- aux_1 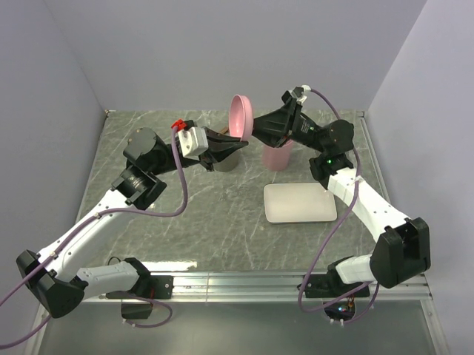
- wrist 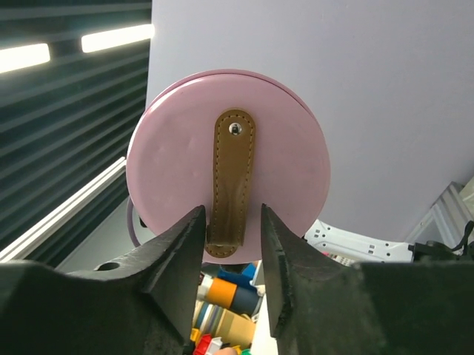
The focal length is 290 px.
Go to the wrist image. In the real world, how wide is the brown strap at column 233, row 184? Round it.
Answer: Something like 2 cm.
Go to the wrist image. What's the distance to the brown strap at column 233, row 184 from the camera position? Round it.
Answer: About 14 cm.
